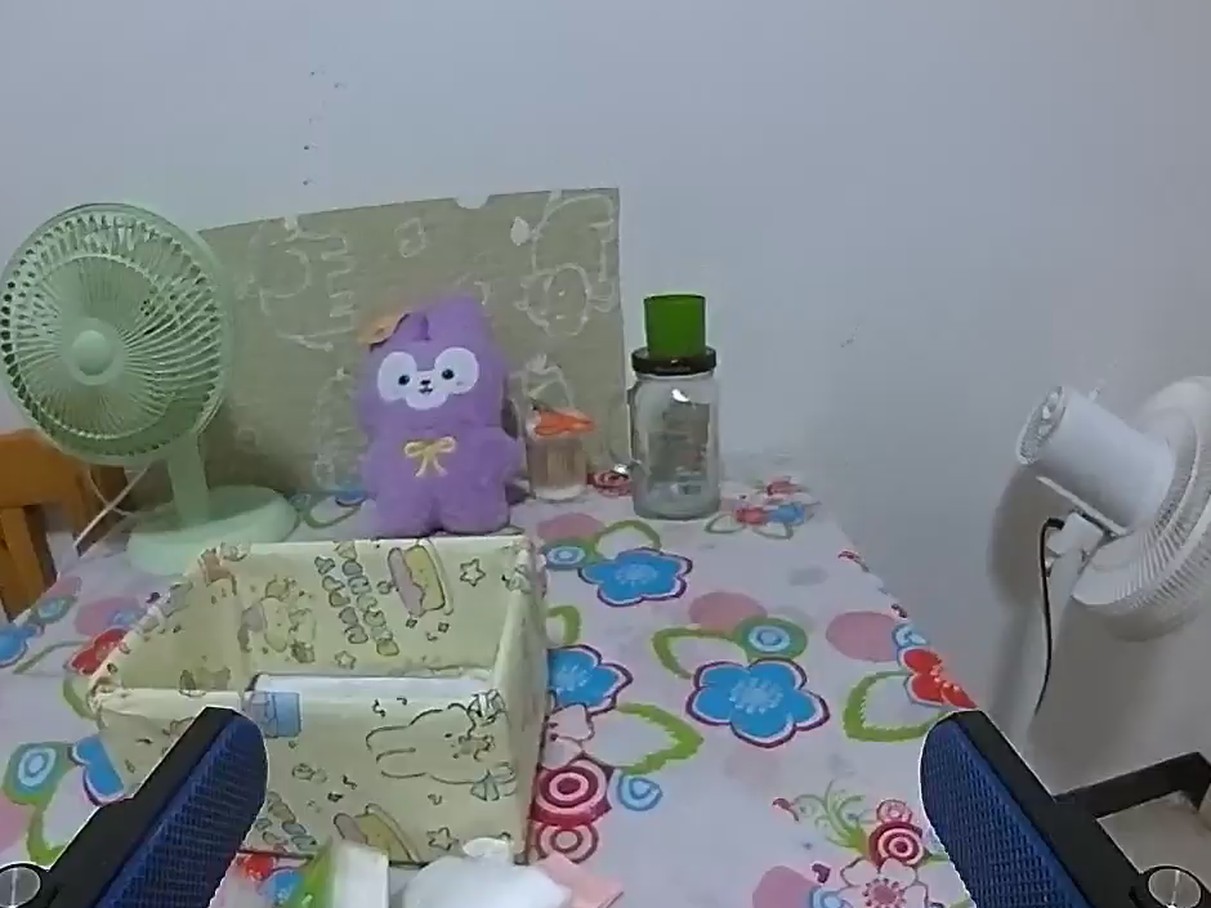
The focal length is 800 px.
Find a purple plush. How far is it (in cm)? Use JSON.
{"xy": [437, 465], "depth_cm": 65.7}
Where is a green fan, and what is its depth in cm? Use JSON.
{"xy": [115, 314], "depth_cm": 50.6}
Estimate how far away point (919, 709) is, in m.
0.413
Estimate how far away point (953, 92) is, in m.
0.694
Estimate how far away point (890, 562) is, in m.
0.876
